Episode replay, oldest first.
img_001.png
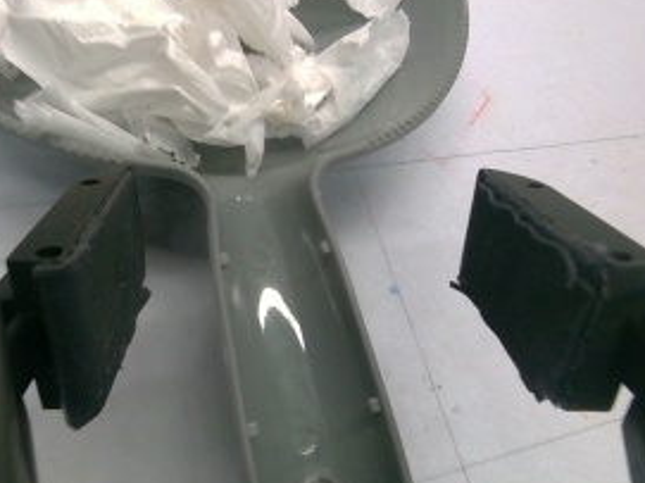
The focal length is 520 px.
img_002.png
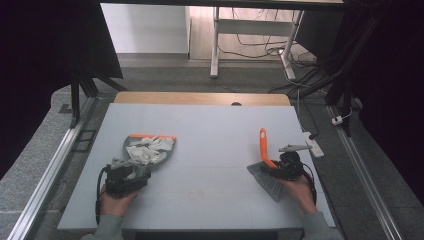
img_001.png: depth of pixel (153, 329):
127 mm
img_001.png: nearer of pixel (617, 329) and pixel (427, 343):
Pixel (617, 329)
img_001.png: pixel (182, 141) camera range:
114 mm
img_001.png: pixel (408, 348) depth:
143 mm
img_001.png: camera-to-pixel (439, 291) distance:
154 mm
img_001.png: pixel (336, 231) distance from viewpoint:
154 mm
